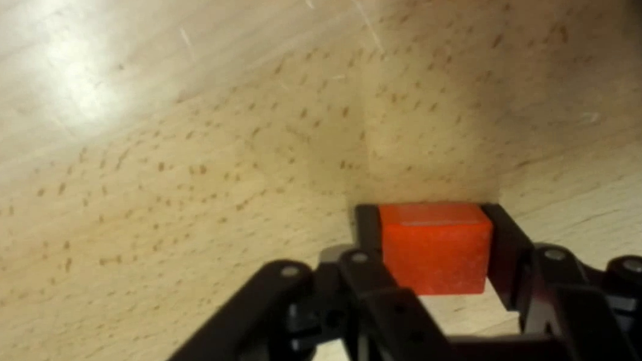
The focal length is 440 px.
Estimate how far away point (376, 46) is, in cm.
13.9
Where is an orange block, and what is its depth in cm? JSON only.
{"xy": [436, 234], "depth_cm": 14.2}
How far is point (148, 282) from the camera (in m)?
0.168
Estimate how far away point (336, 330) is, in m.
0.121
